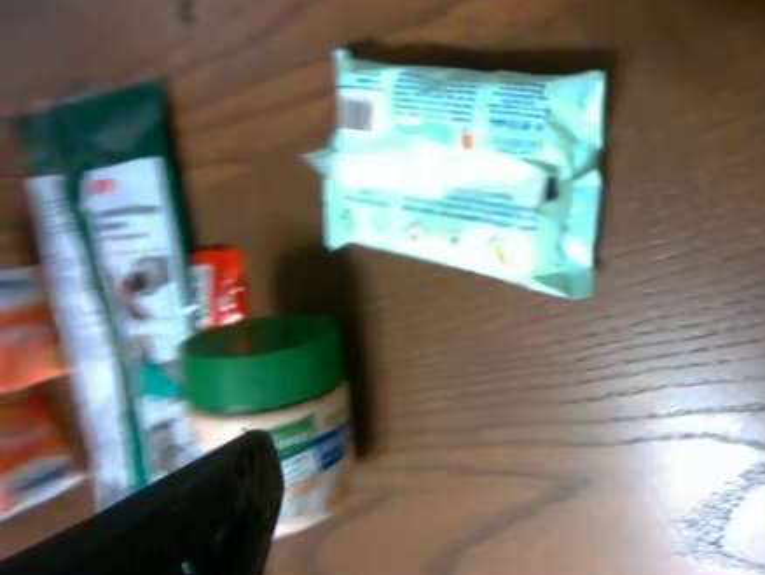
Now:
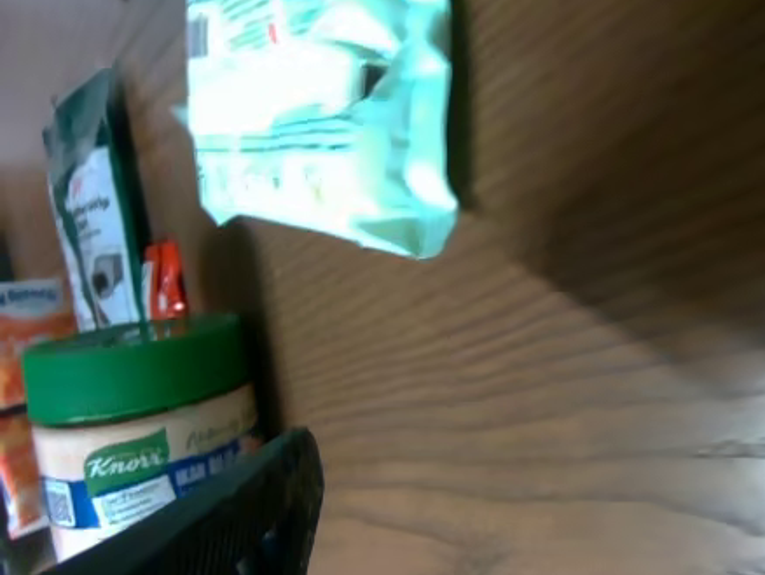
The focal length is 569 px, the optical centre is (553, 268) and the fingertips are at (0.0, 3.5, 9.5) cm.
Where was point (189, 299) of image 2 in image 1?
[252, 301]
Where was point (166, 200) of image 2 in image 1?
[230, 213]
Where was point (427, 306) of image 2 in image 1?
[547, 323]
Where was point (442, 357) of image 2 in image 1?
[555, 357]
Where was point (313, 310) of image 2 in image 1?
[423, 319]
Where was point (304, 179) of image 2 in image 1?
[488, 243]
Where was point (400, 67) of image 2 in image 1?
[573, 181]
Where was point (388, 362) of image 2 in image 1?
[499, 360]
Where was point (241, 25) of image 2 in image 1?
[420, 121]
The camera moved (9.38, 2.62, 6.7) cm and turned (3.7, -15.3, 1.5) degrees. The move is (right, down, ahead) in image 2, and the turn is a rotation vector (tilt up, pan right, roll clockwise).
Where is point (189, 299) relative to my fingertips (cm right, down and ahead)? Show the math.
Match in image 1: (252, 301)
Lens distortion: small
With the camera's turn undone = (252, 301) rotated by (-3.7, 15.3, -1.5) degrees = (426, 339)
Shift in x = 426 - 189 = 237 px
Pixels from centre = 426 - 553 = -127 px
Depth = (focal length · move right - pixels from centre · move ahead) / shift = (569 · 9.38 - (-127) · 6.7) / 237 = (5337.22 - (-850.9)) / 237 = 6188.12 / 237 = 26.1 cm
Right of the camera ≈ -16.9 cm
Down from the camera ≈ 1.5 cm
Offset = (right, down, depth) - fingertips = (-16.9, 1.5, 26.1) - (0.0, 3.5, 9.5) = (-16.9, -2.0, 16.6) cm
Is that point where the fingertips would close? no
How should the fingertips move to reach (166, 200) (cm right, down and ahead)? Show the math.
Match in image 1: (230, 213)
Lens distortion: small
With the camera's turn undone = (230, 213) rotated by (-3.7, 15.3, -1.5) degrees = (408, 260)
Shift in x = 408 - 166 = 242 px
Pixels from centre = 408 - 553 = -145 px
Depth = (focal length · move right - pixels from centre · move ahead) / shift = (569 · 9.38 - (-145) · 6.7) / 242 = (5337.22 - (-971.5)) / 242 = 6308.72 / 242 = 26.1 cm
Right of the camera ≈ -18.0 cm
Down from the camera ≈ -3.2 cm
Offset = (right, down, depth) - fingertips = (-18.0, -3.2, 26.1) - (0.0, 3.5, 9.5) = (-18.0, -6.7, 16.6) cm
Is that point where the fingertips would close? no
